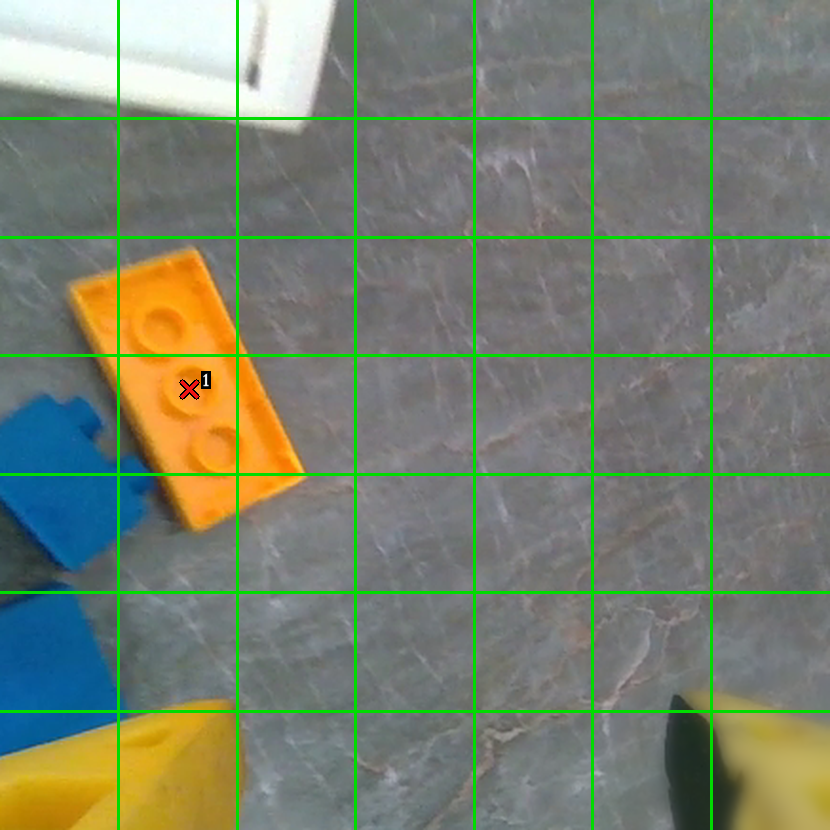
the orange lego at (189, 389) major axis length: 64 millimeters
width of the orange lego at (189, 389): 33 millimeters
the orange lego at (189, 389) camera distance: 184 millimeters
